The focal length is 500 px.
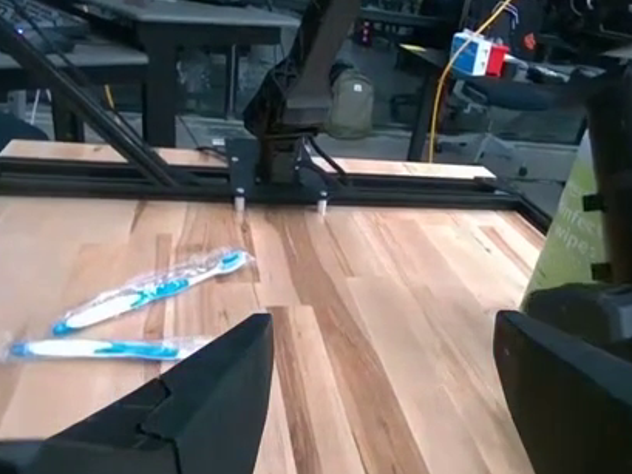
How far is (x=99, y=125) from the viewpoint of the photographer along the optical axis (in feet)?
1.875

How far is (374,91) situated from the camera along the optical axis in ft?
12.220

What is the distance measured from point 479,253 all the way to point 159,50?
2.709 feet

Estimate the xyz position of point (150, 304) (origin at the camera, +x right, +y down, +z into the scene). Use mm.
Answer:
(-144, 60, 448)

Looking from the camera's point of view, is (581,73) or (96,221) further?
(96,221)

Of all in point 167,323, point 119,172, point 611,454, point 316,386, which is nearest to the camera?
point 611,454

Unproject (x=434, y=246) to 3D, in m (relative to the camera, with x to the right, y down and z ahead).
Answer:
(0.148, 0.012, 0.613)

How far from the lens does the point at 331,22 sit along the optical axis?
520 mm

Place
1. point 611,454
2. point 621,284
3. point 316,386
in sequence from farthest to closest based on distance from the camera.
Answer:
point 316,386 → point 621,284 → point 611,454

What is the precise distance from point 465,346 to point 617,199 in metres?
0.216

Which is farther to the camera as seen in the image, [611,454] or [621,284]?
[621,284]

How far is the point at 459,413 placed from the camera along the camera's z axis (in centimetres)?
37.6

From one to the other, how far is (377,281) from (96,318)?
26.8cm

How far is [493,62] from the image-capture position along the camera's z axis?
227.7 centimetres

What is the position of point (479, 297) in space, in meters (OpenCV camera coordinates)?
(0.176, 0.064, 0.525)

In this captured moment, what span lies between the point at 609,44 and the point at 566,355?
251mm

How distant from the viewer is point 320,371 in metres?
0.400

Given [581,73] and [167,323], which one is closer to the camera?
[581,73]

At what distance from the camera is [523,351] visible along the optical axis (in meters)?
0.089

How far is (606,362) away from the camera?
7.6 centimetres

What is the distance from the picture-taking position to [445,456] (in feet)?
1.116

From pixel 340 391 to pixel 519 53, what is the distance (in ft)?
8.917

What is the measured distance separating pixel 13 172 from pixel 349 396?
49.3 cm
